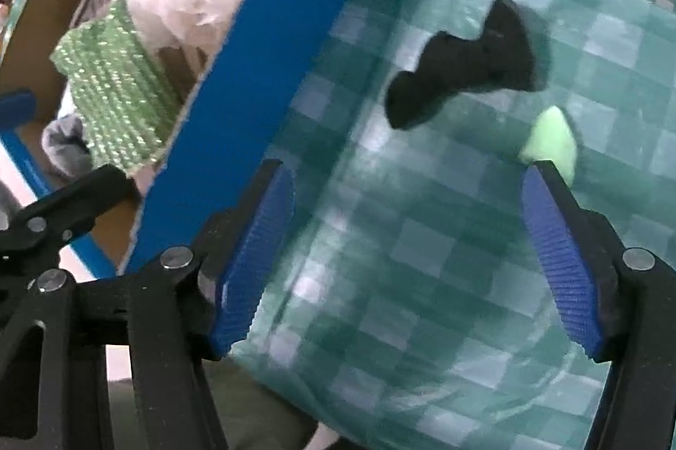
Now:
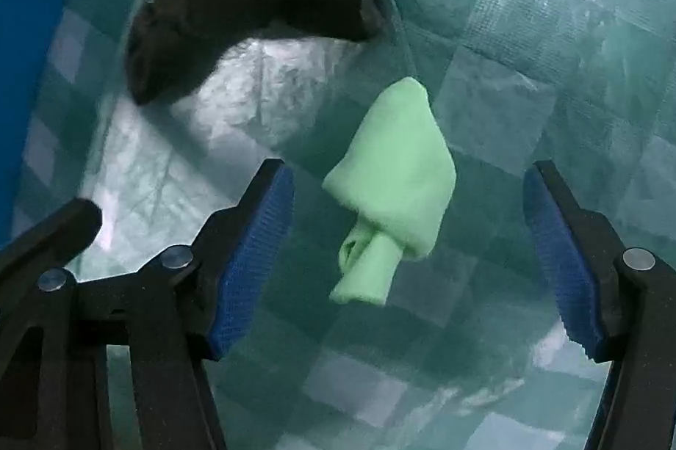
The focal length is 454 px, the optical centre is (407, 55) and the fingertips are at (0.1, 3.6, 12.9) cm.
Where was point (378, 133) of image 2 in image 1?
[542, 131]
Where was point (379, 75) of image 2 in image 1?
[536, 108]
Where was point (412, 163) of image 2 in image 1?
[558, 145]
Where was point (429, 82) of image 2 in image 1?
[562, 109]
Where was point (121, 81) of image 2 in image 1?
[376, 118]
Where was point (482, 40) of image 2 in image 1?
[581, 90]
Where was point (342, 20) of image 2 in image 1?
[522, 80]
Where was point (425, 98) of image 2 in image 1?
[562, 116]
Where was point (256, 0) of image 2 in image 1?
[487, 70]
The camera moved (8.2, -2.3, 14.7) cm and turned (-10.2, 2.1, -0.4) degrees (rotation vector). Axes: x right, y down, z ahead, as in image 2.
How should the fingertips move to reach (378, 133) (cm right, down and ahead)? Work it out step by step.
Same point in image 1: (542, 131)
Lens distortion: too large to triangulate
Estimated depth ≈ 12.2 cm
Right of the camera = (x - centre x) * depth / focal length = (378 - 407) * 12.2 / 454 = -0.8 cm
Down from the camera = (y - centre y) * depth / focal length = (133 - 55) * 12.2 / 454 = 2.1 cm
From the fingertips = (right, down, depth) - fingertips = (-0.8, 2.1, 12.2) - (0.1, 3.6, 12.9) = (-0.9, -1.5, -0.7) cm
Is that point where the fingertips would close? maybe
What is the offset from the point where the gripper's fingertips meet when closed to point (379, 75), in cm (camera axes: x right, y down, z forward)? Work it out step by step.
Same point in image 1: (536, 108)
Lens distortion: small
Corrected for the turn = (536, 108) rotated by (10.2, -2.1, 0.4) degrees = (517, 28)
Parallax in x = 517 - 379 = 138 px
Pixels from centre = 517 - 407 = 110 px
Depth = (focal length * move right - pixels from centre * move ahead) / parallax = (454 * 8.2 - 110 * 14.7) / 138 = (3722.8 - 1617) / 138 = 2105.8 / 138 = 15.3 cm
Right of the camera = (x - centre x) * depth / focal length = (379 - 407) * 15.3 / 454 = -0.9 cm
Down from the camera = (y - centre y) * depth / focal length = (75 - 55) * 15.3 / 454 = 0.7 cm
From the fingertips = (right, down, depth) - fingertips = (-0.9, 0.7, 15.3) - (0.1, 3.6, 12.9) = (-1.0, -2.9, 2.4) cm
Is that point where the fingertips would close? no
